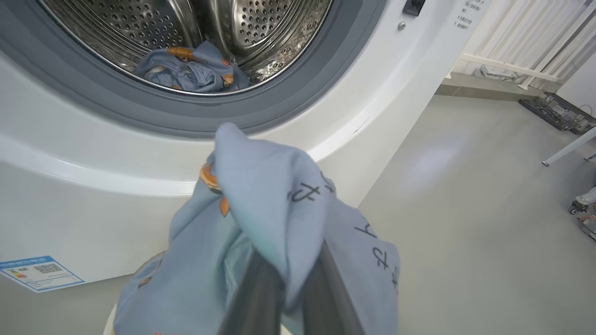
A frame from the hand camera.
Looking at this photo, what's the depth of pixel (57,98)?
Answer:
17.6 centimetres
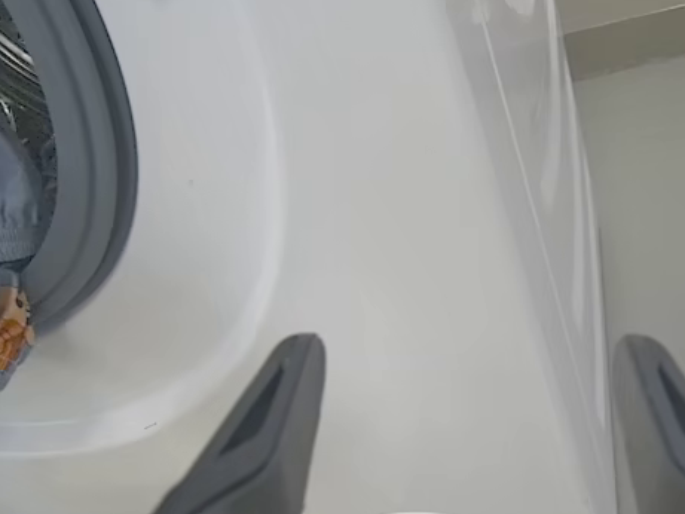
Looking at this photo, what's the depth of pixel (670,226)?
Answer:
66.3 centimetres
